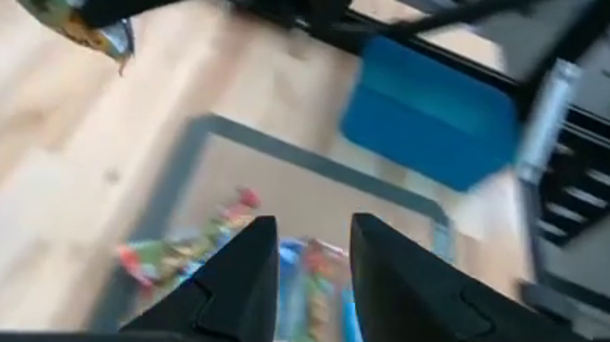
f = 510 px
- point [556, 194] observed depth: 78.2 cm
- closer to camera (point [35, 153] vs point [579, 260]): point [35, 153]
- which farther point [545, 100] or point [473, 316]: point [545, 100]
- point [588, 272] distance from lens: 187.2 cm
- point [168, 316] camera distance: 6.4 cm
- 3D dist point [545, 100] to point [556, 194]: 19.9 cm
